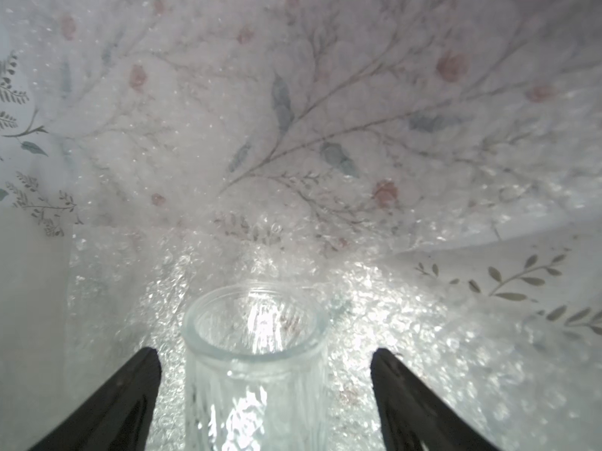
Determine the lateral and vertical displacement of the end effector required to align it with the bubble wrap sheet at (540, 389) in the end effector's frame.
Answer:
right 12.1 centimetres and down 2.4 centimetres
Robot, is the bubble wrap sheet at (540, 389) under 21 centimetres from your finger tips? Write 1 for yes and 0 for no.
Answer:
1
